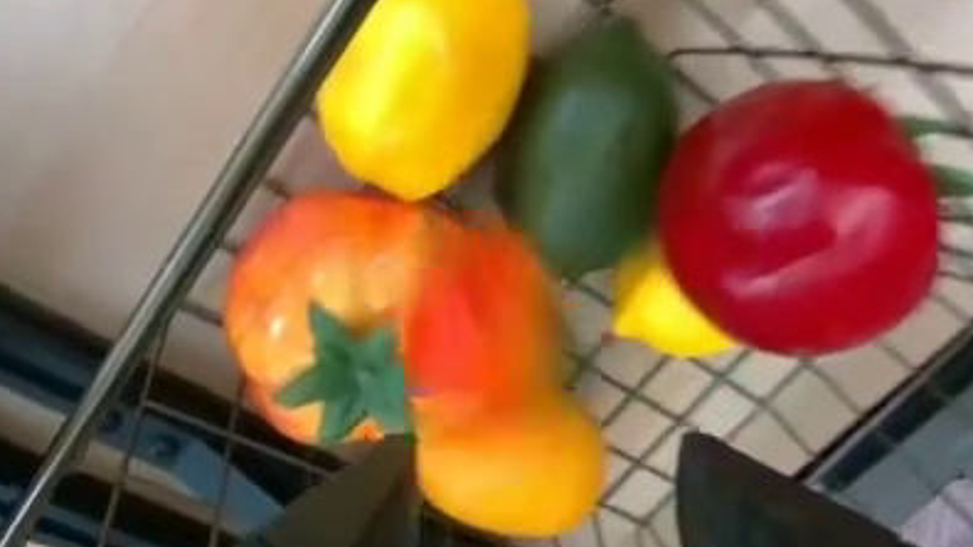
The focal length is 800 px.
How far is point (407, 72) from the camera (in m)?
0.186
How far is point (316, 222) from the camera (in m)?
0.210
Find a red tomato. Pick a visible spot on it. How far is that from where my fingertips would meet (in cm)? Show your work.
Where the fingertips would meet: at (524, 466), depth ≈ 11.0 cm
Red tomato: at (796, 210), depth ≈ 17.2 cm
Ahead = object depth - fingertip depth = 17.2 - 11.0 = 6.2 cm
Right of the fingertips ≈ 6.5 cm
Down from the fingertips ≈ -4.4 cm
Total distance = sqrt(ahead^2 + right^2 + down^2) = sqrt(6.2^2 + 6.5^2 + (-4.4)^2) = 10.0 cm
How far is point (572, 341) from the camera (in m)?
0.302
